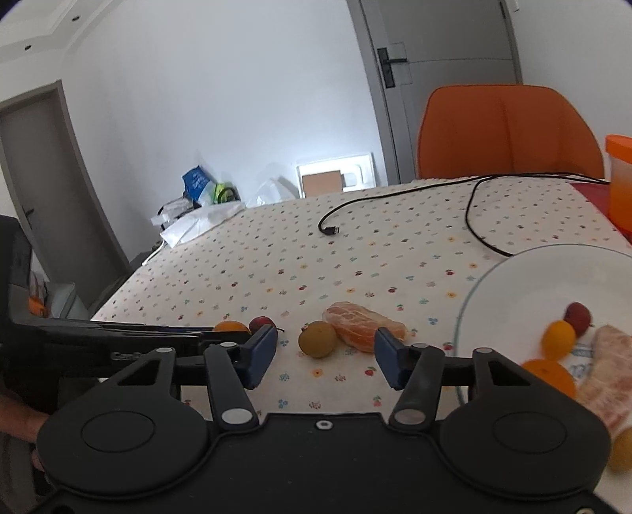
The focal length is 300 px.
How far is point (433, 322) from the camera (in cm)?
21.0
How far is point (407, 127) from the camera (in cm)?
146.7
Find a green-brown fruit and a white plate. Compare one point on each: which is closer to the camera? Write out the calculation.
Green-brown fruit: at (317, 339), depth ≈ 20.1 cm
White plate: at (514, 284), depth ≈ 17.6 cm
Comparison: 17.6 < 20.1
Closer to the camera: white plate
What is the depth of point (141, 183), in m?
2.076
